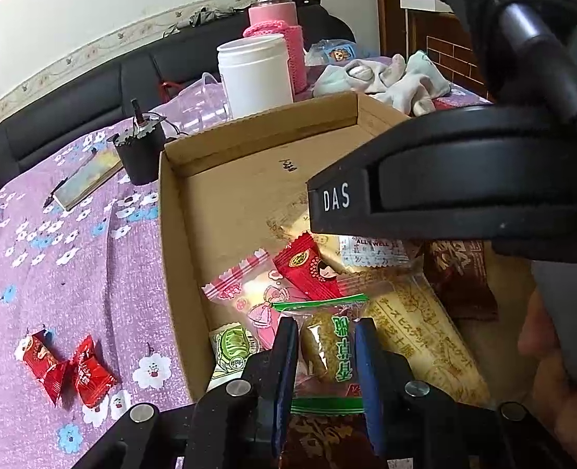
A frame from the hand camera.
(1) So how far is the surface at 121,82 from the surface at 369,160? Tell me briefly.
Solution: Best guess: 143.9 centimeters.
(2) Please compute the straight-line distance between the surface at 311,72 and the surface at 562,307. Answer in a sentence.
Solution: They're about 51.2 centimeters apart.
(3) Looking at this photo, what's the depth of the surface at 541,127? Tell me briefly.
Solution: Somewhere near 3.3 centimeters.
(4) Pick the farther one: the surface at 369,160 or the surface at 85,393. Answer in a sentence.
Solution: The surface at 85,393 sits farther back.
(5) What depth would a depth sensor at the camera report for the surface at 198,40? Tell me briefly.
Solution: 116.8 centimeters.
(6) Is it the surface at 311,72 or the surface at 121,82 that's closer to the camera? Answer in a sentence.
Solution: The surface at 311,72 is closest.
